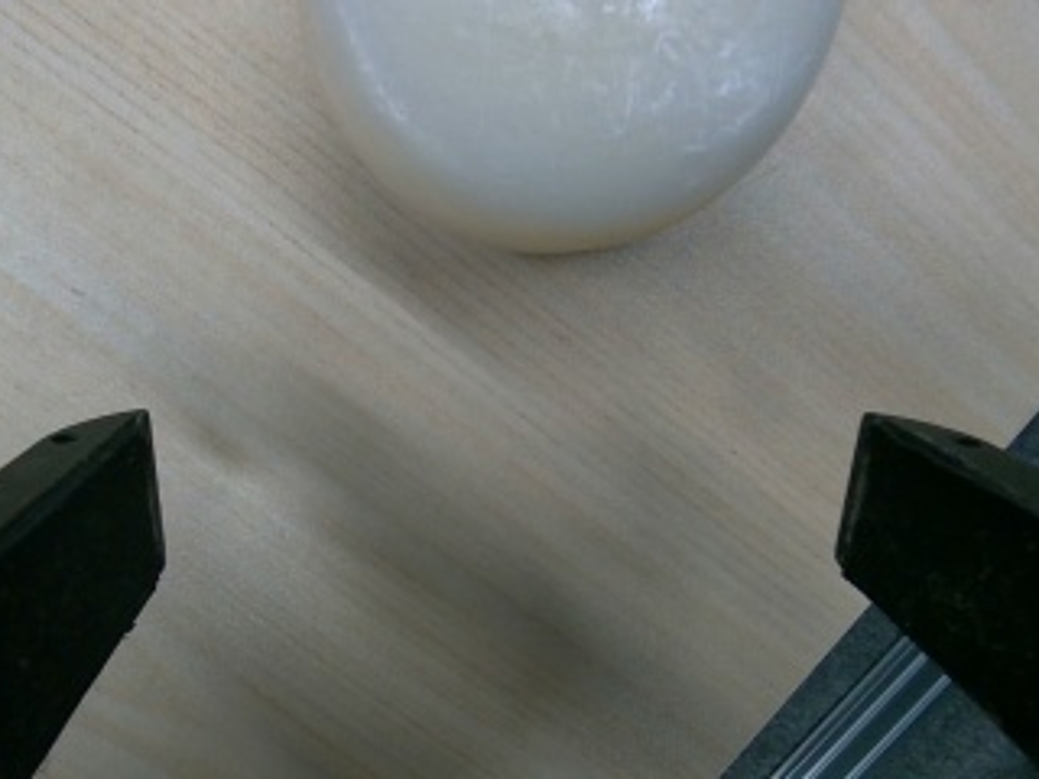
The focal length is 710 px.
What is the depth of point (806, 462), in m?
0.13
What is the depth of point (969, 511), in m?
0.07
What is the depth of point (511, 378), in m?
0.12
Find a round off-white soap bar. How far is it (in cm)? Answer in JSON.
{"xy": [556, 121], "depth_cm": 7.8}
